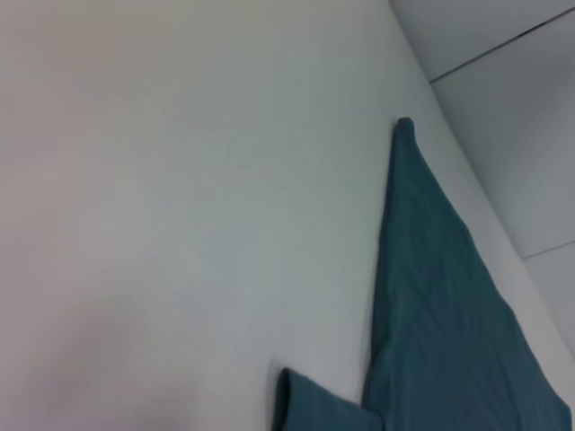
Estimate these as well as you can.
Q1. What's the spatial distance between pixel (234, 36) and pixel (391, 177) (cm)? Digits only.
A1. 23.2

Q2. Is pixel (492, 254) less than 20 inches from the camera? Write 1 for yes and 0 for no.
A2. 0

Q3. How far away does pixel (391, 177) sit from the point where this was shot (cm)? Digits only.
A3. 52.5

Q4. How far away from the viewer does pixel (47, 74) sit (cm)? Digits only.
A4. 20.4

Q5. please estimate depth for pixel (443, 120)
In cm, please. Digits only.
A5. 89.9

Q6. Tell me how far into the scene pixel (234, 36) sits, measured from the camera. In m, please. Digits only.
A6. 0.353

